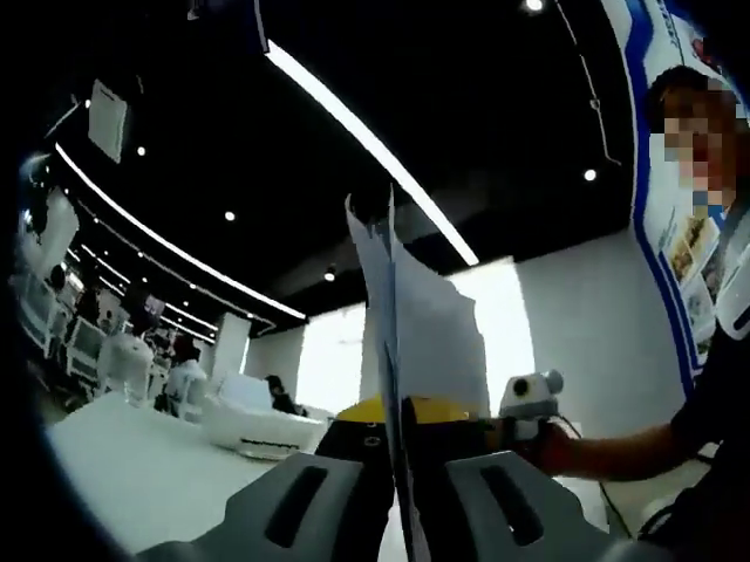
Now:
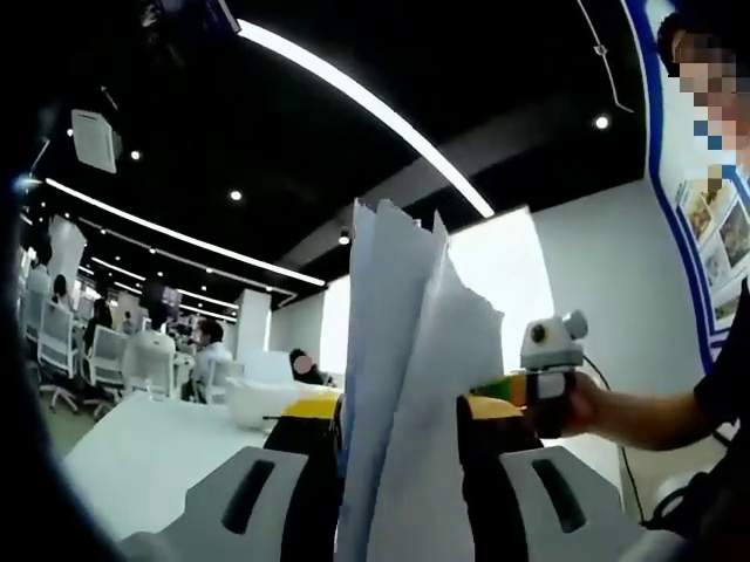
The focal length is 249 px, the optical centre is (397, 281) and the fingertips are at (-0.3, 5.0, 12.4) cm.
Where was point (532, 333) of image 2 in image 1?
[514, 386]
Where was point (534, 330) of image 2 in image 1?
[517, 384]
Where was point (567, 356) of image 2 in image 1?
[545, 408]
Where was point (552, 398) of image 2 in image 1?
[527, 440]
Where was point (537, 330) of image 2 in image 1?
[519, 384]
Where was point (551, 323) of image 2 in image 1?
[532, 379]
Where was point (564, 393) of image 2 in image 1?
[538, 437]
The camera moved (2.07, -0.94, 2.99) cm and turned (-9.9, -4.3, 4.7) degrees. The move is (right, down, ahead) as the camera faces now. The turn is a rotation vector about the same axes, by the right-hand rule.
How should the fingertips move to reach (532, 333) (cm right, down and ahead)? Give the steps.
In image 1: (514, 386)
Lens distortion: too large to triangulate
Depth by eye ≈ 27.0 cm
Right of the camera ≈ 16.8 cm
Down from the camera ≈ 6.4 cm
From the fingertips = (right, down, depth) - fingertips = (16.8, 6.4, 27.0) - (-0.3, 5.0, 12.4) = (17.1, 1.4, 14.6) cm
Between the fingers? no
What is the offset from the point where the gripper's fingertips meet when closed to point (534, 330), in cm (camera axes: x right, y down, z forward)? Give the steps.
In image 1: (517, 384)
Lens distortion: too large to triangulate
Depth by eye ≈ 26.8 cm
Right of the camera ≈ 17.0 cm
Down from the camera ≈ 6.1 cm
From the fingertips = (right, down, depth) - fingertips = (17.0, 6.1, 26.8) - (-0.3, 5.0, 12.4) = (17.3, 1.1, 14.4) cm
Between the fingers? no
